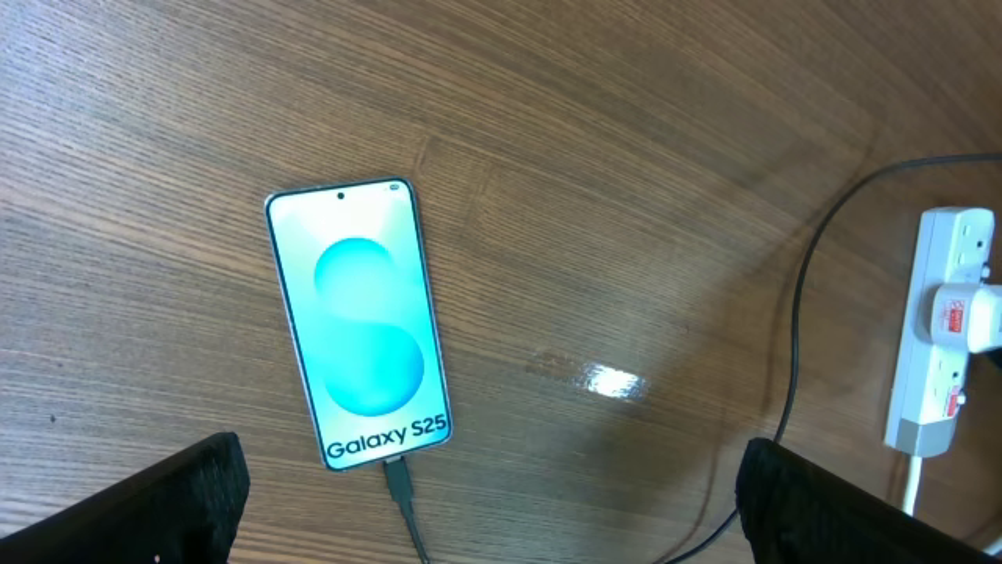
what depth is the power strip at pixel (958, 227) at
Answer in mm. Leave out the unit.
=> 382
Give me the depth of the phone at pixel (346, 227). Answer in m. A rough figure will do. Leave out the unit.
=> 0.25
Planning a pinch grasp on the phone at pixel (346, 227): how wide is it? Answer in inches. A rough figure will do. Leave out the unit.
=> 3
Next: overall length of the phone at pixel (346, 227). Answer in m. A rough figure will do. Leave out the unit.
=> 0.14
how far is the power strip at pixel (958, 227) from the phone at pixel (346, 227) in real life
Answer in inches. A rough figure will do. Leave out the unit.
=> 18
